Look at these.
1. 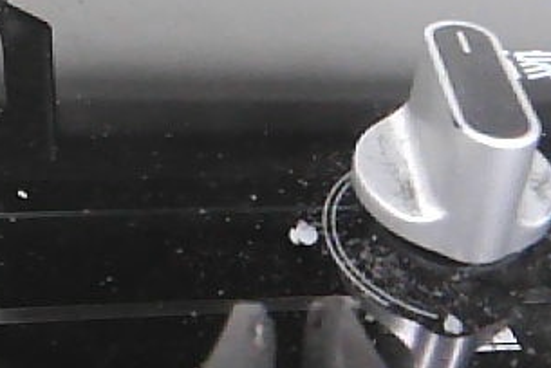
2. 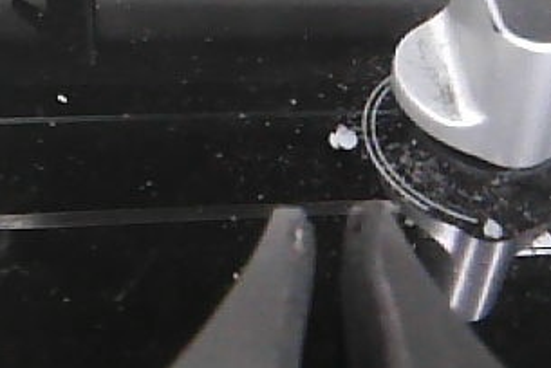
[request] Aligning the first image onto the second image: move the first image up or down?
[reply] up
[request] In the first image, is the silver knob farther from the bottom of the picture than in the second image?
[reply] no
